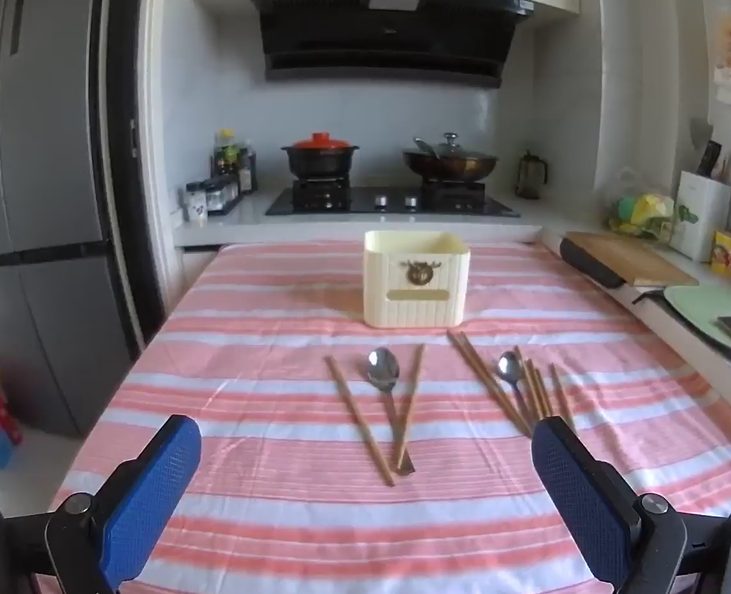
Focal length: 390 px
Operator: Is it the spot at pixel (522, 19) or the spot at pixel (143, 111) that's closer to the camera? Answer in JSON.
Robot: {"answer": "spot at pixel (143, 111)"}
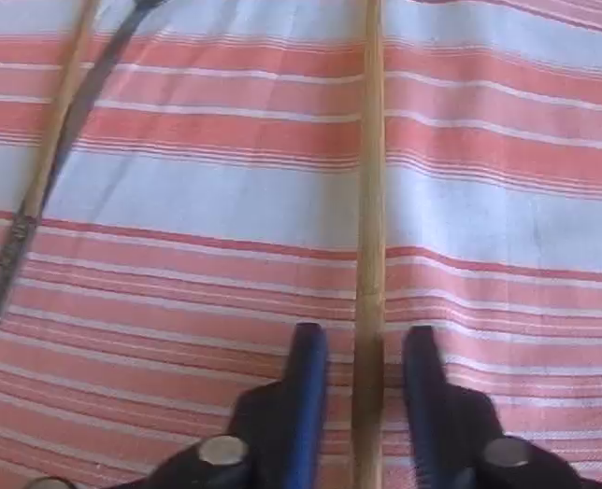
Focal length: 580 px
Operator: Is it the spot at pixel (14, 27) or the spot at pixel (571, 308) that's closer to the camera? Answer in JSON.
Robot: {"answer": "spot at pixel (571, 308)"}
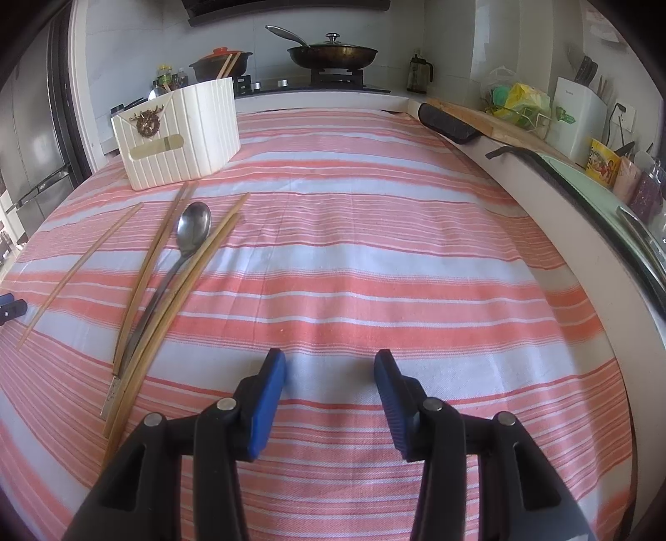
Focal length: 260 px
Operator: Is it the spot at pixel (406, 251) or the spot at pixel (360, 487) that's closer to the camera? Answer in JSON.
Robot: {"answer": "spot at pixel (360, 487)"}
